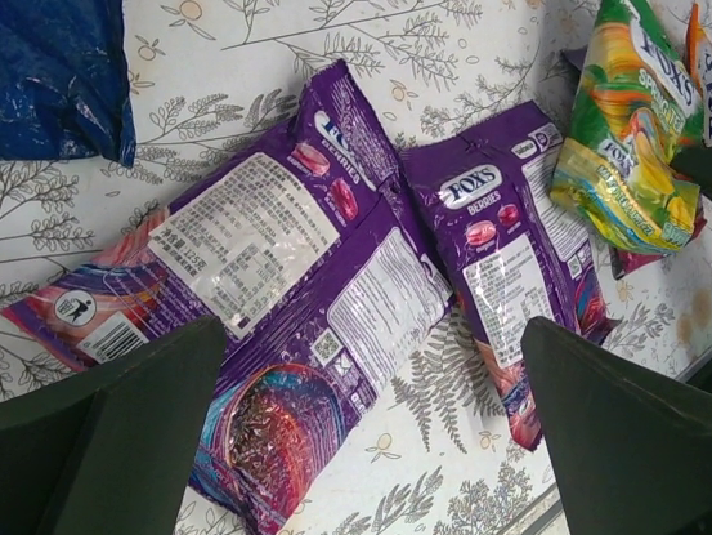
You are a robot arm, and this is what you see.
How far in front of the tool tip does the purple packet at column 516, row 257 sit along the gripper's pointing direction, ignoring sideways offset? A rough figure will do.
96 mm
How much do the fingers need to go left or right to get in line with the purple packet at column 516, row 257? A rough figure will do.
76 mm to the right
